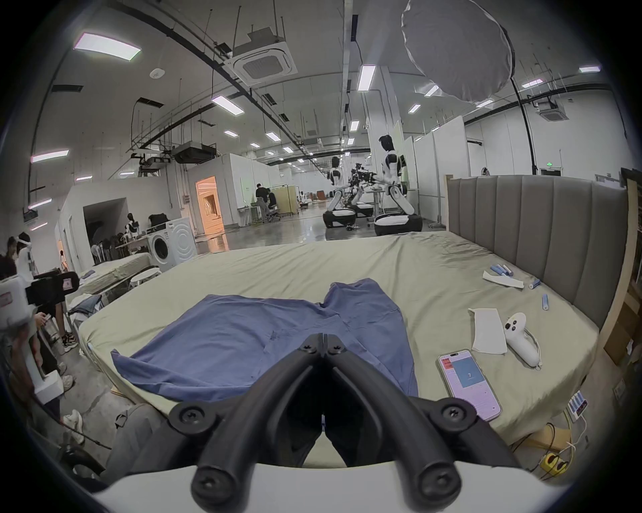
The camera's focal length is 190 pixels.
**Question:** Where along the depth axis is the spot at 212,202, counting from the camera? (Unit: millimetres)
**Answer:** The camera is 7209 mm from the spot at 212,202.

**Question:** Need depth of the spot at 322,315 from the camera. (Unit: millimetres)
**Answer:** 460 mm from the camera.

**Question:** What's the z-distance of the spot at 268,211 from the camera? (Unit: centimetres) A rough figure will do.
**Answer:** I'd estimate 736 cm.

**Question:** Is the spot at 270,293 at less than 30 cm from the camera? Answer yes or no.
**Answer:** No

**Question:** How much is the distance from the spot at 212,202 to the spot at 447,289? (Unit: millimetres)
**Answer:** About 8782 mm.

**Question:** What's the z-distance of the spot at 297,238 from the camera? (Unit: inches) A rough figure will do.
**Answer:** Roughly 151 in.

